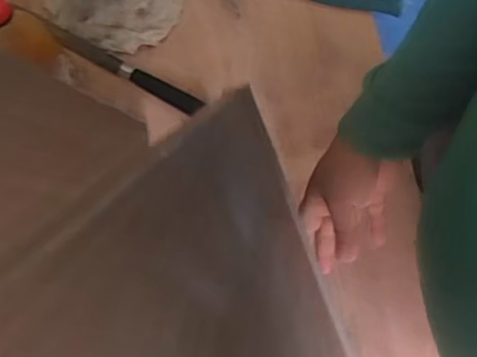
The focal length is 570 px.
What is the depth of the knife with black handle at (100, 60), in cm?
75.3
